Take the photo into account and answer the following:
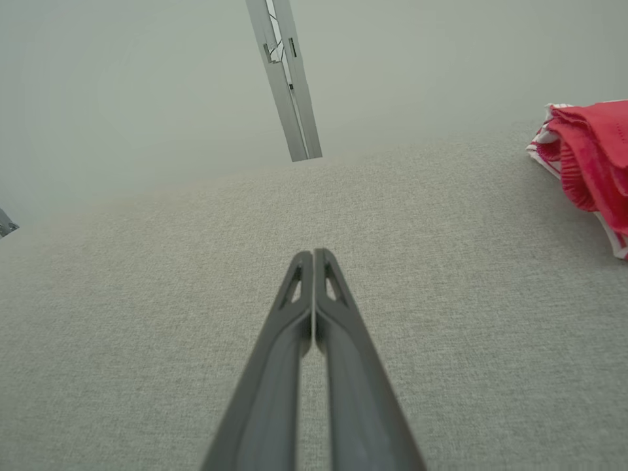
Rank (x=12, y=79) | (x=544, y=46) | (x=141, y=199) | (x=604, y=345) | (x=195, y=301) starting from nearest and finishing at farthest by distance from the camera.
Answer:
(x=604, y=345) → (x=195, y=301) → (x=141, y=199) → (x=544, y=46) → (x=12, y=79)

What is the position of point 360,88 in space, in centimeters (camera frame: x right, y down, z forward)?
(9.8, -30.4, 66.9)

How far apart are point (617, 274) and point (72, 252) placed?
0.51 meters

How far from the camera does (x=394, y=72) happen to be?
0.65m

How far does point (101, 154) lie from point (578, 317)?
0.98 meters

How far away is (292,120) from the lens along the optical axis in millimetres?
721

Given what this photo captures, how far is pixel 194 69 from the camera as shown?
672 mm

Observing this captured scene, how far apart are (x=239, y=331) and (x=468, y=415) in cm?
14.5

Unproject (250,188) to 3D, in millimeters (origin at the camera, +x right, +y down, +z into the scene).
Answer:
(-81, -61, 414)

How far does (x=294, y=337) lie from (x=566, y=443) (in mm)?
153

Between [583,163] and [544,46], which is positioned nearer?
[583,163]

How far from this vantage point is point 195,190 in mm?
456

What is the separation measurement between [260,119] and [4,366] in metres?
0.62

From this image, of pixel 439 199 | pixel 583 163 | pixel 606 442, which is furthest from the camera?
pixel 439 199

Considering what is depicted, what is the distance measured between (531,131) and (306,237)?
0.31m

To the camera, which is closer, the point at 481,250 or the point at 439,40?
the point at 481,250

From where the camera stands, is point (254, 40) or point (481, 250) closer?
point (481, 250)

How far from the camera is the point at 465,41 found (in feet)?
1.97

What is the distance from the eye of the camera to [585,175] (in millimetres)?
203

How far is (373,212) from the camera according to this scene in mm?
300

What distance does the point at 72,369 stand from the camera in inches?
9.16

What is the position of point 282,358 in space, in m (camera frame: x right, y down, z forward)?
(-0.006, 0.026, 0.067)

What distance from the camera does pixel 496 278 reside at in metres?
0.22
